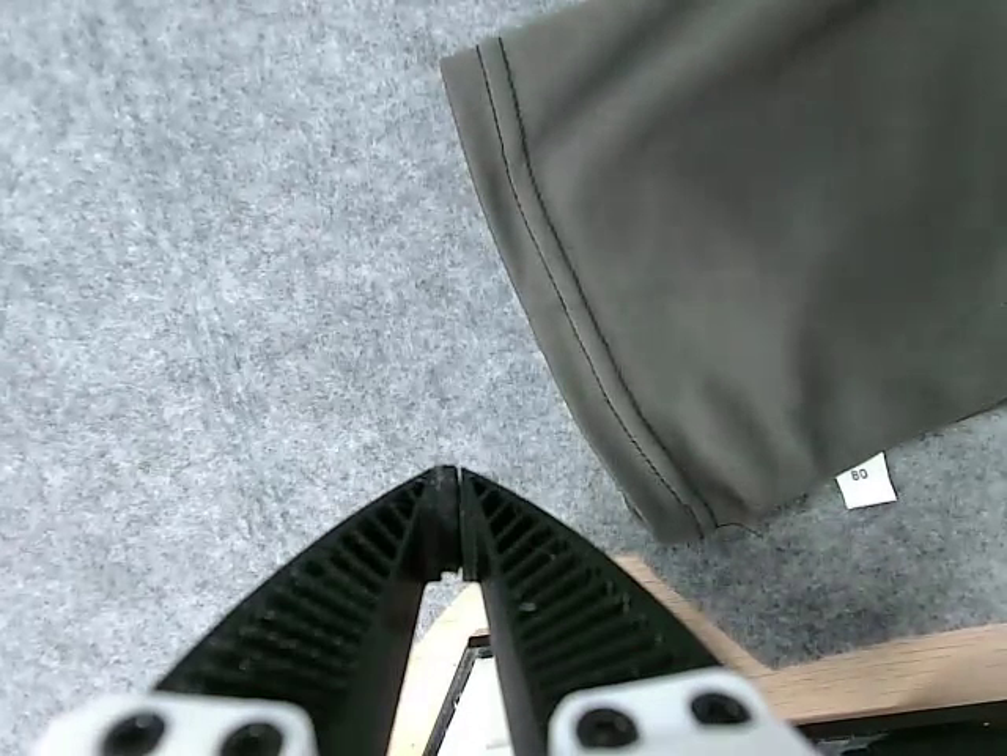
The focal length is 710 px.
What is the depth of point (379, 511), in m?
0.12
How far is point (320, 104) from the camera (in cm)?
21.8
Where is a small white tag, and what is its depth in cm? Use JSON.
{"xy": [863, 478], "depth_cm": 22.7}
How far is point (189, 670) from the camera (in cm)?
8.3
